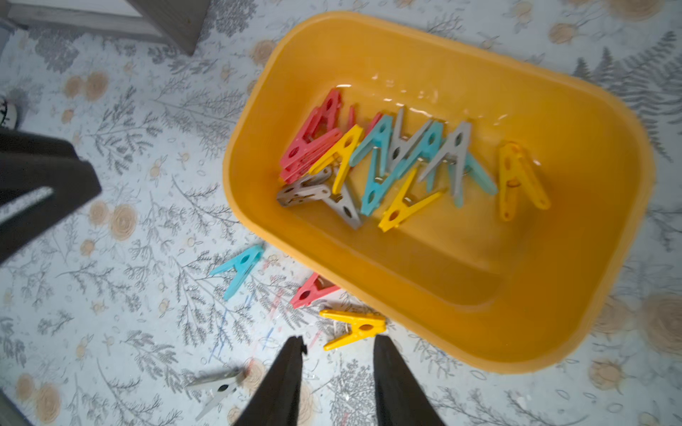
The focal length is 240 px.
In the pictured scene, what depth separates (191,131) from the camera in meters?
0.274

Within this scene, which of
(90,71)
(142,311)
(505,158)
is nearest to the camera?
(505,158)

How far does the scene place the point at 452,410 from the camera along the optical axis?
18.8cm

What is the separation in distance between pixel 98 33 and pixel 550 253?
0.534m

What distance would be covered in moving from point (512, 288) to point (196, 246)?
29.4 cm

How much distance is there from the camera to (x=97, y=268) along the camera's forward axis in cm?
27.8

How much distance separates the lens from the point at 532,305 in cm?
16.1

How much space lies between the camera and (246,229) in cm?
24.5

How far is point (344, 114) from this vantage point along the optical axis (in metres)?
0.233

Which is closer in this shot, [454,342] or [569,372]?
[454,342]

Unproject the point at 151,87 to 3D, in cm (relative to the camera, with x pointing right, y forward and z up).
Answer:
(-22.9, 29.4, 14.4)

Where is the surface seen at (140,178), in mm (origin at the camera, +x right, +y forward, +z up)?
(-231, 281, 38)

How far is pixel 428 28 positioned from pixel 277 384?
28.6cm

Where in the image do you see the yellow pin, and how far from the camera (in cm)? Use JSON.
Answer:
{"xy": [353, 326], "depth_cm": 20.0}

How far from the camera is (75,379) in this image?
0.265m

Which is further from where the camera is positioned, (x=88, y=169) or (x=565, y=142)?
(x=565, y=142)

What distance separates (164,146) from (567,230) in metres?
0.386

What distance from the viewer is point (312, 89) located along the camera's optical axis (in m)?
0.228
